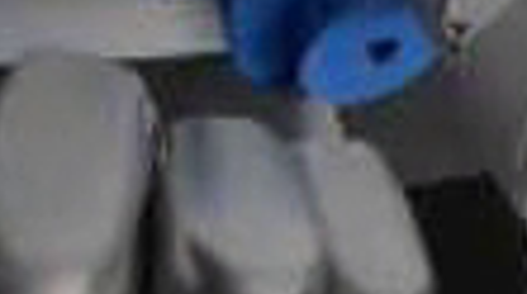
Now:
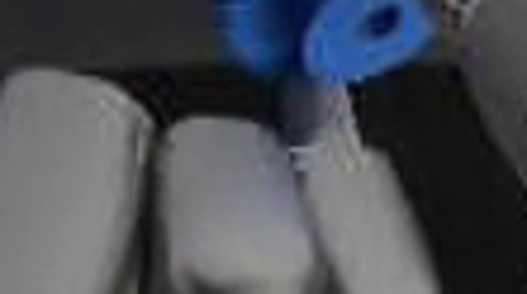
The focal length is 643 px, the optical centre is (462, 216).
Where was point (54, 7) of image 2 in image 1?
[423, 138]
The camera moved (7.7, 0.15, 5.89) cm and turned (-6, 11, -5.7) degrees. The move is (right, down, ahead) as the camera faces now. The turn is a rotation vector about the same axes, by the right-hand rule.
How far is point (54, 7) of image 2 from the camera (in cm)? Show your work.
Same point in image 1: (423, 138)
Lens distortion: too large to triangulate
Depth ≈ 18.6 cm
